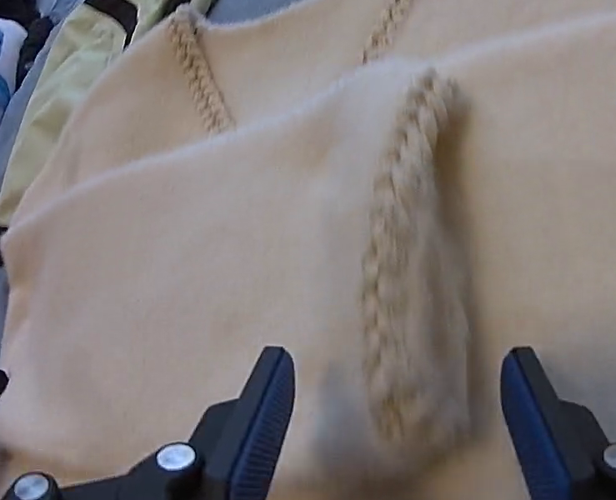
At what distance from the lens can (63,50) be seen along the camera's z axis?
0.508 meters

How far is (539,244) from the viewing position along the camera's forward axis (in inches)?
5.32

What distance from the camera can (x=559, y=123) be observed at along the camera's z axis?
144mm

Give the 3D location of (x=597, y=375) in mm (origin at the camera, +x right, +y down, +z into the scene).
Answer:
(72, 33, 111)

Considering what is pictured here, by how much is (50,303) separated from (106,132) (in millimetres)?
119

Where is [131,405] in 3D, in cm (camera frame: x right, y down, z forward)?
(-8.0, 6.8, 21.2)

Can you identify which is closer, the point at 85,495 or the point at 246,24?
the point at 85,495

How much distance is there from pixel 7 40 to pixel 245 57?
87.5cm

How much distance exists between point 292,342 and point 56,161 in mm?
301

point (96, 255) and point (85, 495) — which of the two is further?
point (96, 255)

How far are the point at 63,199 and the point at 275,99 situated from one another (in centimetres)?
17.1

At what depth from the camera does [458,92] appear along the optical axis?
0.173 metres

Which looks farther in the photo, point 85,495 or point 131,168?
point 131,168

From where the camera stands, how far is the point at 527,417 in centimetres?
9.1

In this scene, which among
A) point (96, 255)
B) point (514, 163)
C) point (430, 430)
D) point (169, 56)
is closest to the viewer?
point (430, 430)

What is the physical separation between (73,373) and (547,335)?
23.6cm

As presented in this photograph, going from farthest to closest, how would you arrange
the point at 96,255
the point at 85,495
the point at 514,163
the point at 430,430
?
the point at 96,255 > the point at 514,163 > the point at 430,430 > the point at 85,495

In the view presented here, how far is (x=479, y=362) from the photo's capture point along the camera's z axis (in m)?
0.133

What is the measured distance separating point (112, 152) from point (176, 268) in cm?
13.8

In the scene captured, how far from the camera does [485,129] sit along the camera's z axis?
0.527ft

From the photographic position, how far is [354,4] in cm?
24.8

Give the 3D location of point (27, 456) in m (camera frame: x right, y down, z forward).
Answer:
(-0.184, 0.130, 0.273)

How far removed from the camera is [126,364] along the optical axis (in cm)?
22.3
